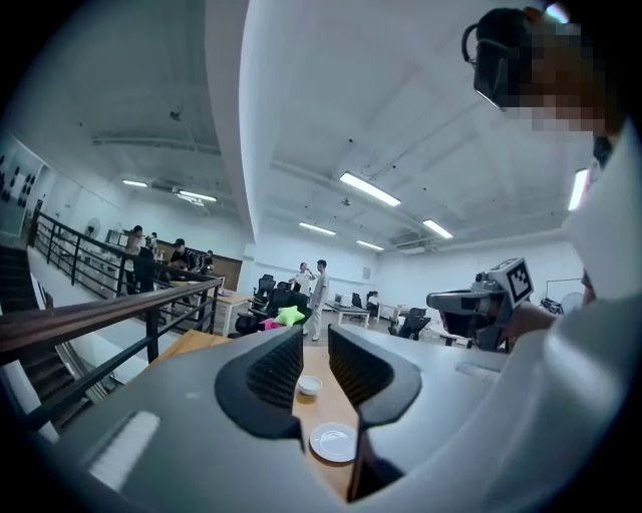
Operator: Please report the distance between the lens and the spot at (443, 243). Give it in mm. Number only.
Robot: 4186
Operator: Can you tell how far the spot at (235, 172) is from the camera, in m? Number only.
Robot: 1.362
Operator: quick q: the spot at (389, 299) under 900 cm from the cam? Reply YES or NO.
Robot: YES.
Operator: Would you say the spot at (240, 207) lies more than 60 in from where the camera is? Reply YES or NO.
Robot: YES.
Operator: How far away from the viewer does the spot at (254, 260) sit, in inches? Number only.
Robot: 216.2
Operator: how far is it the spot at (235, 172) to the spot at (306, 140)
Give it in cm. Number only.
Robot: 181.2
